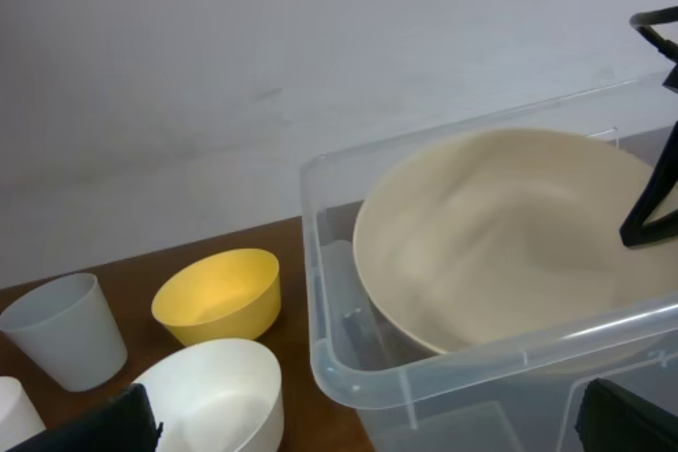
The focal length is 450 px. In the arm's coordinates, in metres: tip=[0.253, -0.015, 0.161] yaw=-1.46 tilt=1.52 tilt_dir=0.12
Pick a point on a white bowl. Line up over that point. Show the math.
White bowl: pixel (213, 386)
Going straight down, the gripper lands: below the image
Error right in the image: about -0.153 m
Error up in the image: about 0.179 m
Image right, in the arm's axes = (cos(yaw), sin(yaw)) = (cos(-1.46), sin(-1.46)) = (0.111, -0.994)
Image up, in the arm's axes = (-sin(yaw), cos(yaw)) = (0.994, 0.111)
Move = error right * image right + error up * image up = -0.153 * (0.111, -0.994) + 0.179 * (0.994, 0.111) = (0.161, 0.172) m
New position = tip + move = (0.253, -0.015) + (0.161, 0.172) = (0.414, 0.157) m
Length of the move = sqrt(0.161^2 + 0.172^2) = 0.236 m
Lined up before the move (within 0.02 m)? 0.236 >= 0.02, so no
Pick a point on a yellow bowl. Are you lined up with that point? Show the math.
Yellow bowl: pixel (220, 300)
Going straight down, the gripper lands: below the image
Error right in the image: about -0.184 m
Error up in the image: about 0.298 m
Image right, in the arm's axes = (cos(yaw), sin(yaw)) = (cos(-1.46), sin(-1.46)) = (0.111, -0.994)
Image up, in the arm's axes = (-sin(yaw), cos(yaw)) = (0.994, 0.111)
Move = error right * image right + error up * image up = -0.184 * (0.111, -0.994) + 0.298 * (0.994, 0.111) = (0.276, 0.216) m
New position = tip + move = (0.253, -0.015) + (0.276, 0.216) = (0.529, 0.201) m
Length of the move = sqrt(0.276^2 + 0.216^2) = 0.350 m
Lined up (within 0.02 m)? 0.350 >= 0.02, so no
